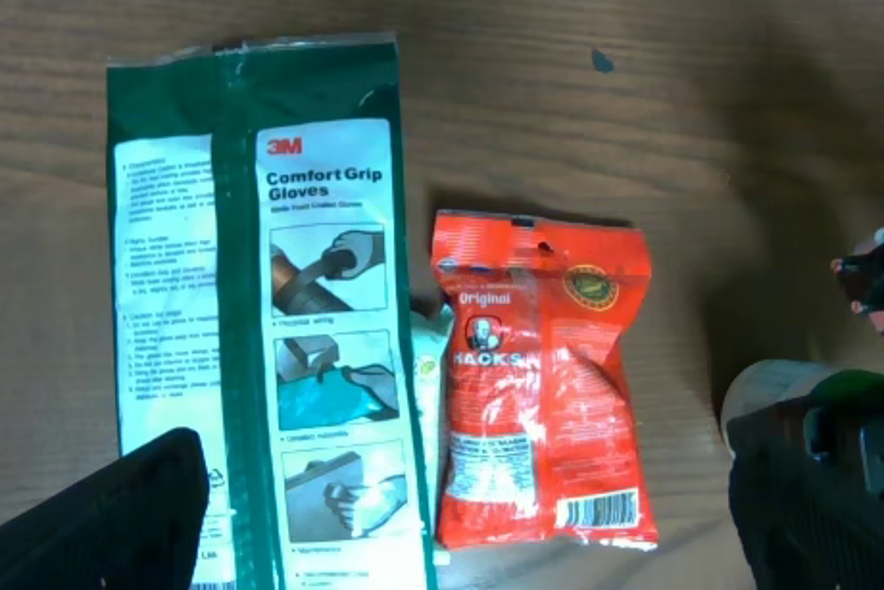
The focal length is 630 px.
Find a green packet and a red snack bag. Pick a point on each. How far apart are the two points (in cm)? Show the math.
Green packet: pixel (254, 127), depth ≈ 28.2 cm
Red snack bag: pixel (544, 279), depth ≈ 30.2 cm
Gap in the image plane ≈ 15.1 cm
Depth gap = 30.2 − 28.2 = 2.0 cm
Total distance = √(gap in the image plane² + depth gap²) = √(15.1² + 2.0²) = 15.2 cm
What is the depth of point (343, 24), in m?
0.324
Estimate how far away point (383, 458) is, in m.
0.265
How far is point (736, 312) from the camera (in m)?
0.356
